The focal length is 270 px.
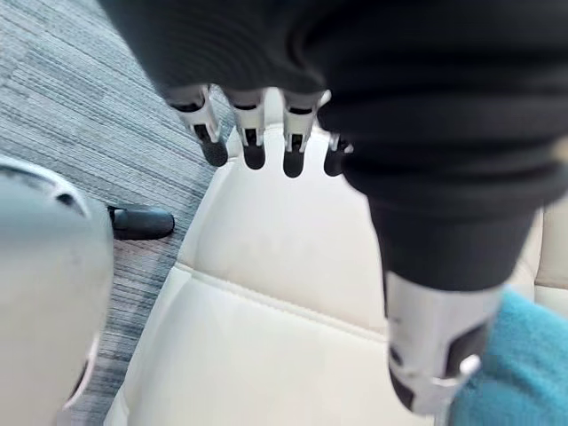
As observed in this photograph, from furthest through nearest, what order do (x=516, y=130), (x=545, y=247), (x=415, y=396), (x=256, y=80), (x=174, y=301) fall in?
(x=545, y=247) → (x=174, y=301) → (x=415, y=396) → (x=256, y=80) → (x=516, y=130)

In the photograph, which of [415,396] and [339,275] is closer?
[415,396]

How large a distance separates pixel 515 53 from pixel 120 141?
0.64 m

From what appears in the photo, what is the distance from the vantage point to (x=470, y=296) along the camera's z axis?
2.38 inches

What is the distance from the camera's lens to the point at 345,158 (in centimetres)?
6.2

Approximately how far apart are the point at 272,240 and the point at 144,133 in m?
0.47

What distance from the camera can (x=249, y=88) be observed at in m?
0.07

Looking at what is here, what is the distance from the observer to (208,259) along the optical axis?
26.1 centimetres

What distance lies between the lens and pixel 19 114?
473 mm

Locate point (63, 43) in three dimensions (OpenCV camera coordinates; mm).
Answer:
(-438, -344, 510)

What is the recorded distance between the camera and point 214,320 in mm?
234

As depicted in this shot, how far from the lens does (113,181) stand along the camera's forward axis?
1.740ft

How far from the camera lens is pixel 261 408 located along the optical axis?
0.22 m

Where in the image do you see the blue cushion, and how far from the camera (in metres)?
[520, 373], 0.267 metres

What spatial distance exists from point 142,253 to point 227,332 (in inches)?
15.78

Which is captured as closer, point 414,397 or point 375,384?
point 414,397

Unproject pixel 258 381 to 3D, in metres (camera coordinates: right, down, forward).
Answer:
(-0.027, 0.132, 0.222)

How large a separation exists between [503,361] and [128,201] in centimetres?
63.7
